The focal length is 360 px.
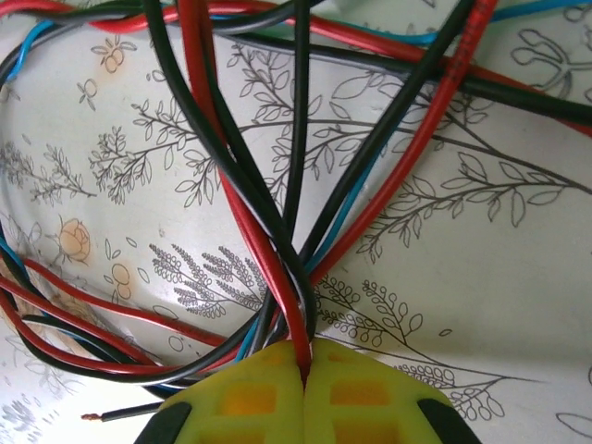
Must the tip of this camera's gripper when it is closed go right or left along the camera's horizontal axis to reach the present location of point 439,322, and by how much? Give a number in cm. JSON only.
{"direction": "right", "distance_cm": 3.1}

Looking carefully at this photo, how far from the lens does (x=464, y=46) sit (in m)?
0.07

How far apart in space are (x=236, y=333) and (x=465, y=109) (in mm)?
83

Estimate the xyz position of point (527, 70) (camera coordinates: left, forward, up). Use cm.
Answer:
(-4.3, 6.7, 2.8)

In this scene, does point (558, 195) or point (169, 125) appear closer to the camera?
point (558, 195)

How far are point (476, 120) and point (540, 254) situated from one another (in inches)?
1.17

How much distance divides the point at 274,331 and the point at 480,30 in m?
0.08

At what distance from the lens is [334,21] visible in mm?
79

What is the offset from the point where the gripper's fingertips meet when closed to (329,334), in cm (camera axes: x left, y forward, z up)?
(-0.7, 0.3, 0.6)

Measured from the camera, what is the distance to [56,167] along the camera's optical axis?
13.4 centimetres

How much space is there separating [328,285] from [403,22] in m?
0.06

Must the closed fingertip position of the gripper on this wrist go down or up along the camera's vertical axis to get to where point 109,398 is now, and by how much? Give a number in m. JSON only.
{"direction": "down", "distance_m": 0.037}

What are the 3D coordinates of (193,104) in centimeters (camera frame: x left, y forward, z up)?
(1.8, 6.0, 2.0)

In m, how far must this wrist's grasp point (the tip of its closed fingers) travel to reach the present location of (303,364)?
0.02

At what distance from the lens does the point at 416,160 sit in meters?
0.08

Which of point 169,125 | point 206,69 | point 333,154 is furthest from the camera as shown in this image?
point 169,125

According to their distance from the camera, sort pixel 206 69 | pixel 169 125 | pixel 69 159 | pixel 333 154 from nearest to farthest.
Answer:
pixel 206 69 < pixel 333 154 < pixel 169 125 < pixel 69 159

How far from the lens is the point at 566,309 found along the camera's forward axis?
72 millimetres

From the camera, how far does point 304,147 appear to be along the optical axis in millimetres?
84

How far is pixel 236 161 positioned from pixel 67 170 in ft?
0.33

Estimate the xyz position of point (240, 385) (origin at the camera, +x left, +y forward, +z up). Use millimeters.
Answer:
(12, 71, -32)

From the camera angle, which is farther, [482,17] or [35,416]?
[35,416]

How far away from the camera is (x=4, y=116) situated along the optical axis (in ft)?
0.47

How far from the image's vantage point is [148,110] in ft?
0.36

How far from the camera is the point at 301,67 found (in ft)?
0.26

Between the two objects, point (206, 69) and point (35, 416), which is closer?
point (206, 69)

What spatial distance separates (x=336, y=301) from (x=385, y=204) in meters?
0.03
